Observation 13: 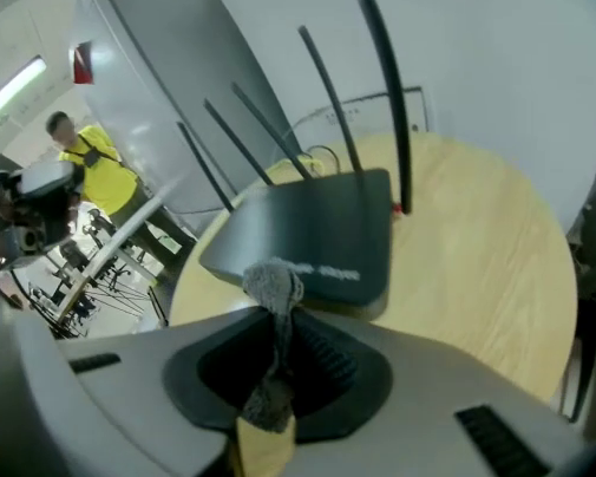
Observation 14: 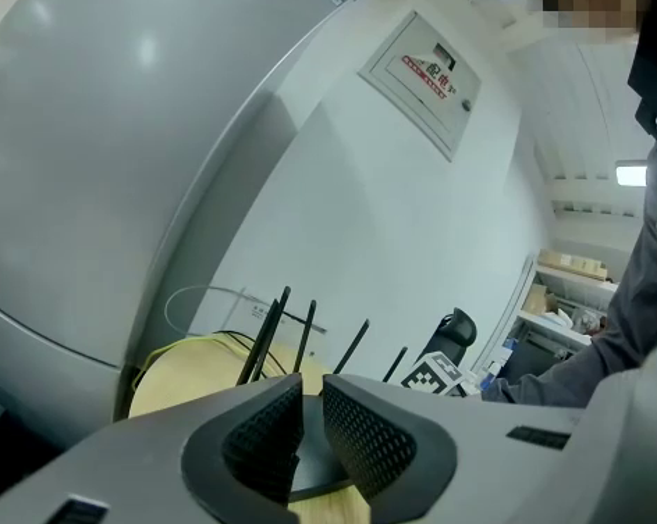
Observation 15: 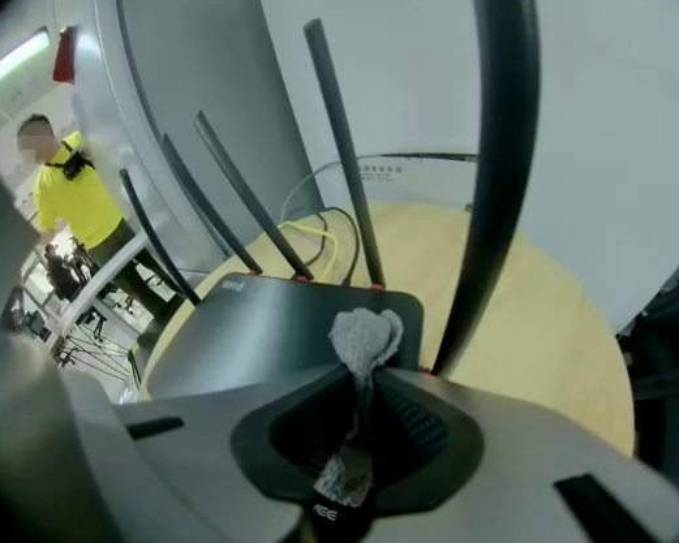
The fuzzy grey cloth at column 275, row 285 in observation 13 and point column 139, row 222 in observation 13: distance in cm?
107.5

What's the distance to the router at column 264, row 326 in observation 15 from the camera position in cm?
17.0

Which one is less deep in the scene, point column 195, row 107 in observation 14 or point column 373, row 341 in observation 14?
point column 195, row 107 in observation 14

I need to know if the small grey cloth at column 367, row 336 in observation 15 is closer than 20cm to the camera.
yep

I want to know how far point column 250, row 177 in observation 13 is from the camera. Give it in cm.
58.6

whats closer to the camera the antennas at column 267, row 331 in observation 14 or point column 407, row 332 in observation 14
antennas at column 267, row 331 in observation 14

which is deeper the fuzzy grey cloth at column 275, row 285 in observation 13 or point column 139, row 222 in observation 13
point column 139, row 222 in observation 13

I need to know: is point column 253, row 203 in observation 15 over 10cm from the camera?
yep

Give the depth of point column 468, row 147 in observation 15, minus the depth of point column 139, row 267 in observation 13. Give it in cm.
-72.7

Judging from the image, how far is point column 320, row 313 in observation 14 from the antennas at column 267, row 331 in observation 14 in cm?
45.6

